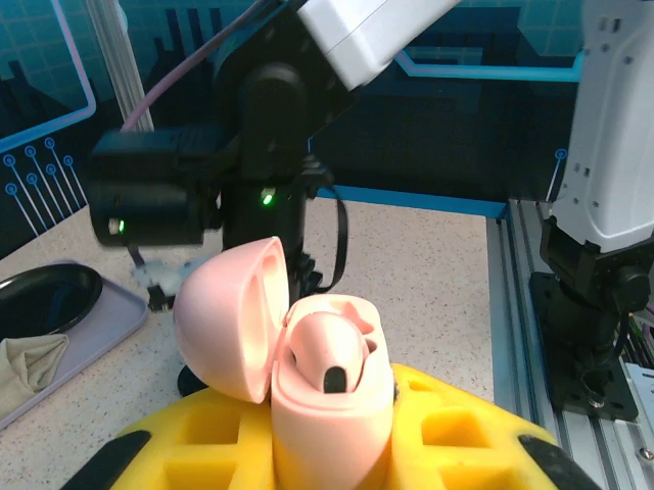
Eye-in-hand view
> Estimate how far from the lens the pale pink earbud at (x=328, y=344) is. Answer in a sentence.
The pale pink earbud at (x=328, y=344) appears at a camera distance of 2.4 inches.
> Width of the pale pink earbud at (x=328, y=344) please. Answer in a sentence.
For the pale pink earbud at (x=328, y=344), the width is 0.5 inches.
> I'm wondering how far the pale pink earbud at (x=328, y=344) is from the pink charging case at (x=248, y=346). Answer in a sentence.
The direct distance between the pink charging case at (x=248, y=346) and the pale pink earbud at (x=328, y=344) works out to 0.5 inches.
